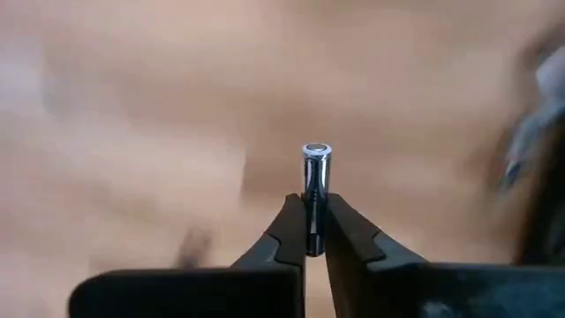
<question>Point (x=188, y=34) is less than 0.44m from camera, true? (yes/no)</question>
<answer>Yes.</answer>
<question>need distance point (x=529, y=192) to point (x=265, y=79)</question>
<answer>Approximately 0.213m.</answer>
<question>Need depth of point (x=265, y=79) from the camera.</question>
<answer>Approximately 0.214m.</answer>
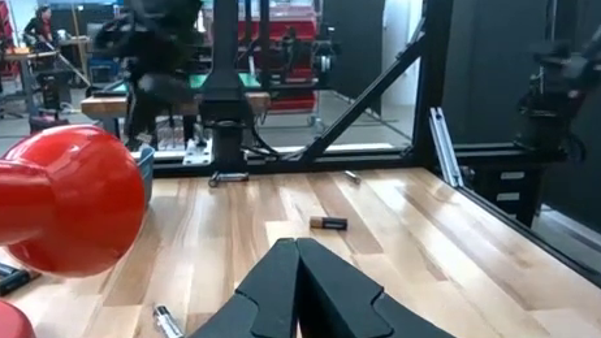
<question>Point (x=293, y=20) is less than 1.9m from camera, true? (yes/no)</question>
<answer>No.</answer>
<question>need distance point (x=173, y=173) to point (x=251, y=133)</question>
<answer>Approximately 0.159m.</answer>
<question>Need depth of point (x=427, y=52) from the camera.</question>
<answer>Approximately 0.706m.</answer>
